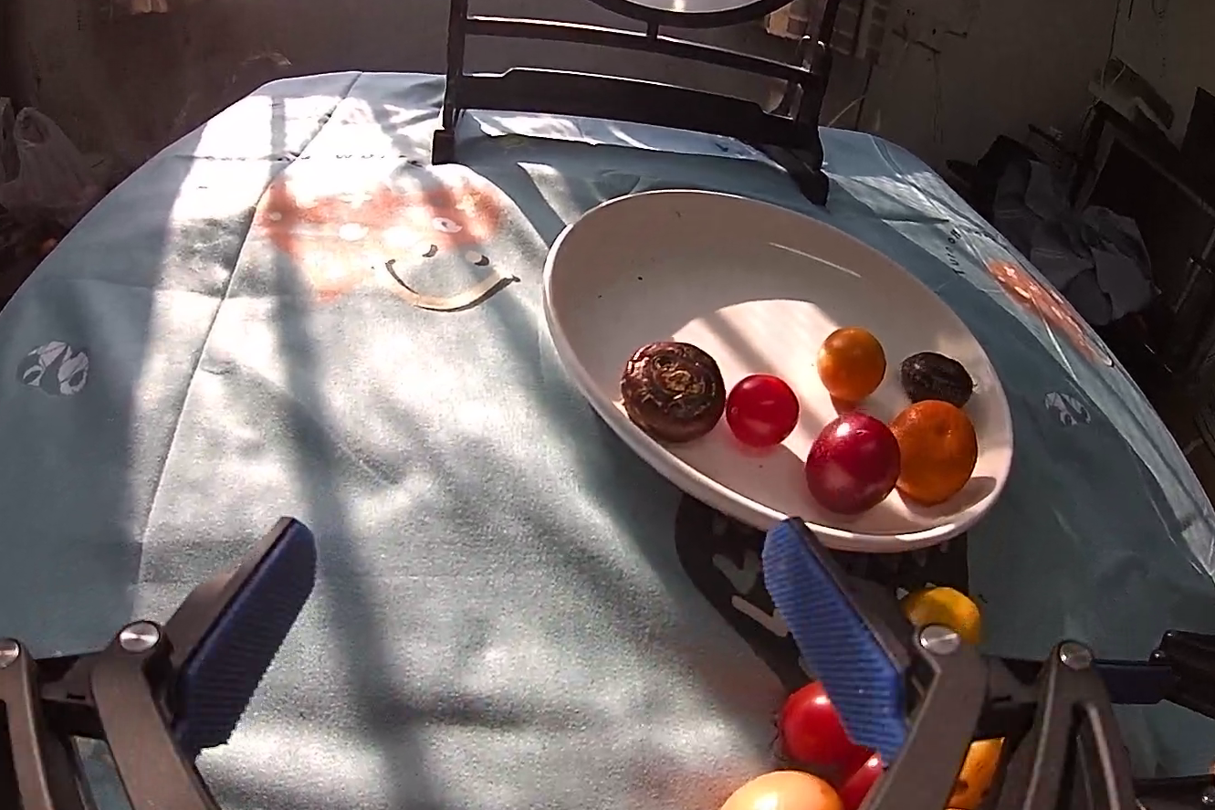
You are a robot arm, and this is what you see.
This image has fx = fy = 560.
Does the dark brown fruit seen at (672, 385) have a width smaller than 3 inches?
Yes.
From the white plate seen at (753, 282) to the blue printed cloth seen at (494, 740): what is the 3D move in camera-relative left/right, up/down and forward/back? I need it in inches. Positive means left and up and forward.
[5.6, -6.2, -7.3]
To move the blue printed cloth seen at (494, 740) onto the spot where the red apple seen at (854, 459) is, which way and how far in camera left/right, up/down and forward/back? I need it in inches. Count left and up and forward as positive.
[-5.1, 2.9, 1.8]
